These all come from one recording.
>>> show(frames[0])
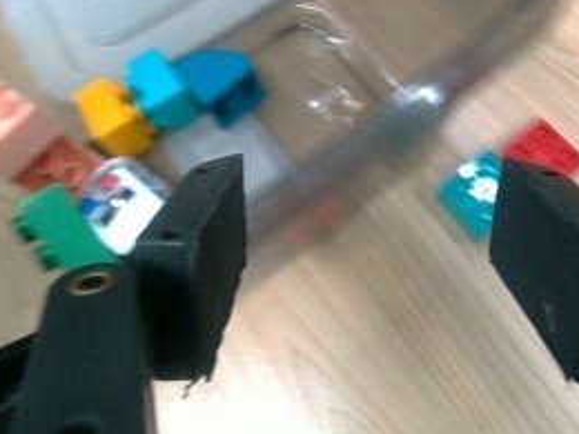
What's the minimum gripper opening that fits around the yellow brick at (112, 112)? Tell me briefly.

In reality, the yellow brick at (112, 112) is 2.6 cm wide.

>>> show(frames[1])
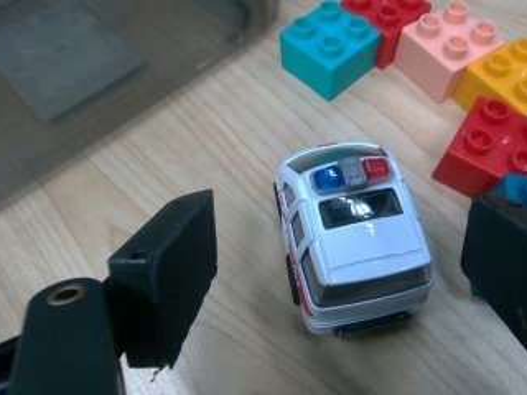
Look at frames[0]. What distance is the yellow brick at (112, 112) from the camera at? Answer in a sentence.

Along the camera's viewing axis, the yellow brick at (112, 112) is 23.9 cm out.

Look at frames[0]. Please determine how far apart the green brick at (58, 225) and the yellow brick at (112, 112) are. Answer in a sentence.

In the real scene, the green brick at (58, 225) and the yellow brick at (112, 112) are separated by 6.3 cm, point to point.

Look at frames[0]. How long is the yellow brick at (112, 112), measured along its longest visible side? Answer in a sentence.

Judging from the image, the yellow brick at (112, 112) is about 4.2 cm long.

